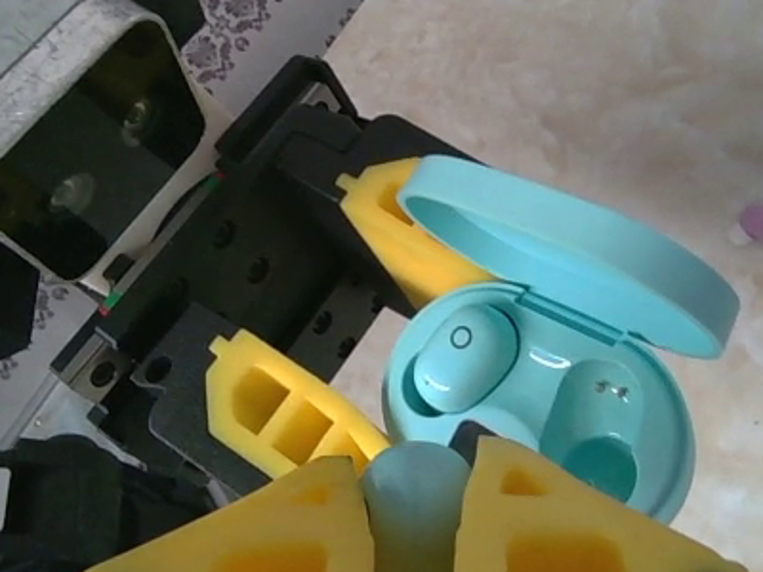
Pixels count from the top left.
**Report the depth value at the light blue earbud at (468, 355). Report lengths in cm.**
The depth is 12.0 cm.

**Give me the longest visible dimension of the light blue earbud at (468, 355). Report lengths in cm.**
Around 1.9 cm long.

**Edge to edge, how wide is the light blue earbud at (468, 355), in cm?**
Best guess: 1.3 cm.

